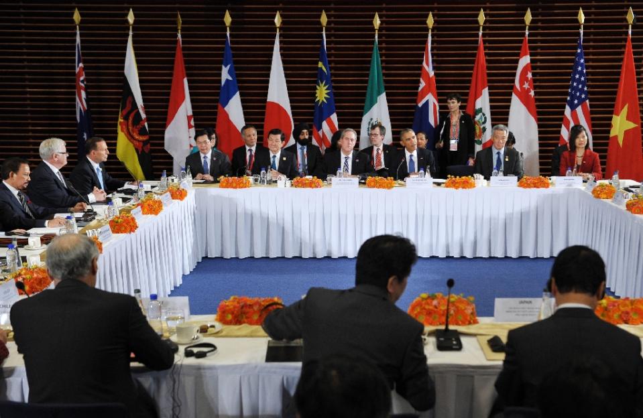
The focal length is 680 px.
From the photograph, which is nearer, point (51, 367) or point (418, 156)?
point (51, 367)

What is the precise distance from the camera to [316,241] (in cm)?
666

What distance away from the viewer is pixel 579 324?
6.75 ft

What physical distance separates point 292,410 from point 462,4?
24.9 ft

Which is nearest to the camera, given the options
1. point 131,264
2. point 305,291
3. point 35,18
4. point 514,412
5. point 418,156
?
point 514,412

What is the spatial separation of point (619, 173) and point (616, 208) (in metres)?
3.15

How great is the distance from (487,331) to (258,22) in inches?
270

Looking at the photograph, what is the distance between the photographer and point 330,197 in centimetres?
655

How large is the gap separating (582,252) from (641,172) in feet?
23.3

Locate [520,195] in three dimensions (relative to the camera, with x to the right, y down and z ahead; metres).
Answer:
(1.89, -0.12, 6.50)

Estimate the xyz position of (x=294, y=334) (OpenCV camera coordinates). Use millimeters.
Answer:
(-101, 475, 2588)

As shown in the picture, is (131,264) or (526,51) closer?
(131,264)

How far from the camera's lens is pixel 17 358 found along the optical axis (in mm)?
2656

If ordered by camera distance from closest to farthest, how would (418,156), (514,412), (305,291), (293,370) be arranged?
(514,412), (293,370), (305,291), (418,156)

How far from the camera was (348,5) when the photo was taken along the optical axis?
8.88 metres

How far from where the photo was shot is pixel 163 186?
662 cm

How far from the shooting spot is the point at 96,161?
21.9 ft

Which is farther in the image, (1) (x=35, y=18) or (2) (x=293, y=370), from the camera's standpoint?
(1) (x=35, y=18)

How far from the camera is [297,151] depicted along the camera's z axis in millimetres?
7953

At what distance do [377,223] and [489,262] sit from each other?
1133 millimetres

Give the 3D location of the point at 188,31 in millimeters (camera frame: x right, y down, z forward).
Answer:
(-1744, -2327, 8953)

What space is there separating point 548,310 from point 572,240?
13.0 feet

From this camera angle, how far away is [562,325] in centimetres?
206
